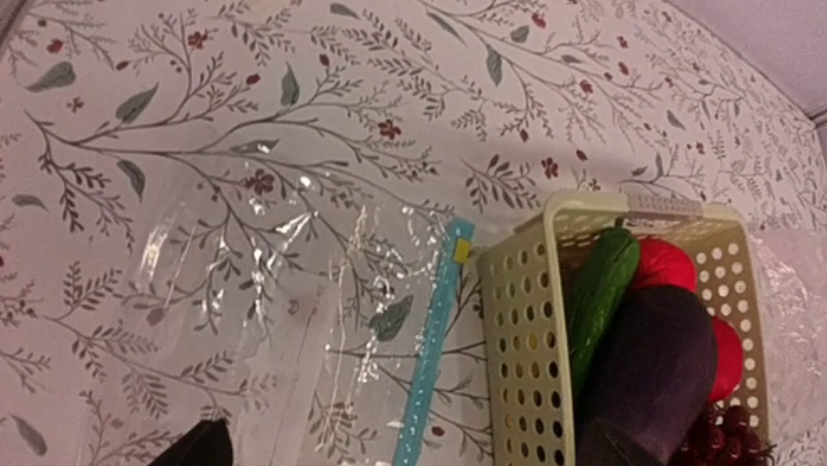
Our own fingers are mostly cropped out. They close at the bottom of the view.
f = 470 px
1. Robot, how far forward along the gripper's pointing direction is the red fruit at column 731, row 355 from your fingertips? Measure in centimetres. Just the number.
13.0
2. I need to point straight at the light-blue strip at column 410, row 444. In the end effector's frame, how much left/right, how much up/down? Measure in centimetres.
0.3 right and 13.8 down
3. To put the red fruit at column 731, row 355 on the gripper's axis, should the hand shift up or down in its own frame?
down
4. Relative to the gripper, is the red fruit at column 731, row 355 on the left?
No.
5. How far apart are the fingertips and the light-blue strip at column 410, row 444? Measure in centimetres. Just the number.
17.2
